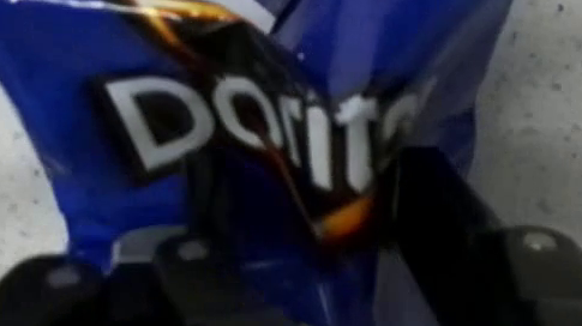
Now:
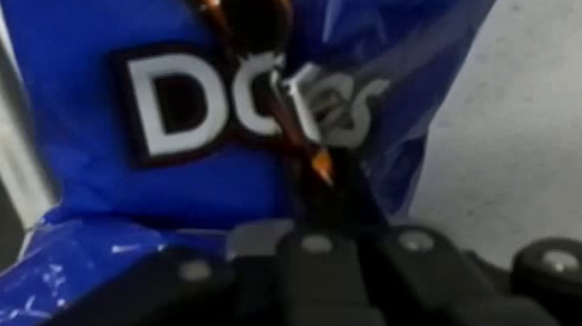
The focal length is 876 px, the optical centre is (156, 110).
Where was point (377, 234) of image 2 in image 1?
on the gripper
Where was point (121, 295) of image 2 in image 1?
on the gripper
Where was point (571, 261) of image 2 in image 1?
on the gripper
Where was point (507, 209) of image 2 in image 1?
out of view
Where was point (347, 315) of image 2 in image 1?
on the gripper
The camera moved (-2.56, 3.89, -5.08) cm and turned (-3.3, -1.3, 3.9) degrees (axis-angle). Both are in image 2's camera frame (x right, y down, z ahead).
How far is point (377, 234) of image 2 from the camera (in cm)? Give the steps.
Match in image 1: it moves with the camera, so can't triangulate
Estimated depth ≈ 13.2 cm
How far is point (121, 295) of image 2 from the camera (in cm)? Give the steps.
Match in image 1: it moves with the camera, so can't triangulate
Estimated depth ≈ 11.4 cm
